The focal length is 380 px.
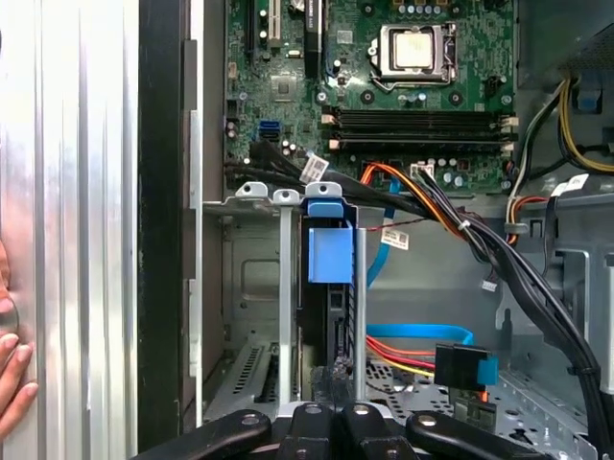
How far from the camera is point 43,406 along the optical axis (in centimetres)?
34.1

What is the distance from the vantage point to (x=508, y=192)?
322mm

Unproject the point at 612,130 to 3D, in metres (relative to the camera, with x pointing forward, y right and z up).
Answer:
(0.330, 0.269, 0.092)

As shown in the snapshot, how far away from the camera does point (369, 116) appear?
1.026ft

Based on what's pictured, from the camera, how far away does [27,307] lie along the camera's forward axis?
13.45 inches

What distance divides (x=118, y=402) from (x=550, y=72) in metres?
0.458

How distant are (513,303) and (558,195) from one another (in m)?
0.083

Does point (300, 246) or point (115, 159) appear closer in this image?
point (300, 246)

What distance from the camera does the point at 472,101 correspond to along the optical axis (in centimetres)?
32.0

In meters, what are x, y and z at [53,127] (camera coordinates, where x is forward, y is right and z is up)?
(0.339, -0.228, 0.097)

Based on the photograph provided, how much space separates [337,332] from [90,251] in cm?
26.2

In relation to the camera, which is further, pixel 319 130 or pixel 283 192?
pixel 319 130

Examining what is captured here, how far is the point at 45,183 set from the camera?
1.116 ft

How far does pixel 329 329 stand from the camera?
0.187 metres

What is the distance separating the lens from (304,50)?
256 millimetres

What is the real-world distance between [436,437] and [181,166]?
0.458 ft

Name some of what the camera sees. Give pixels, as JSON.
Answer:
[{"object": "blue flat cable", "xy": [412, 335]}]

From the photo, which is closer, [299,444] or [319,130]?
[299,444]
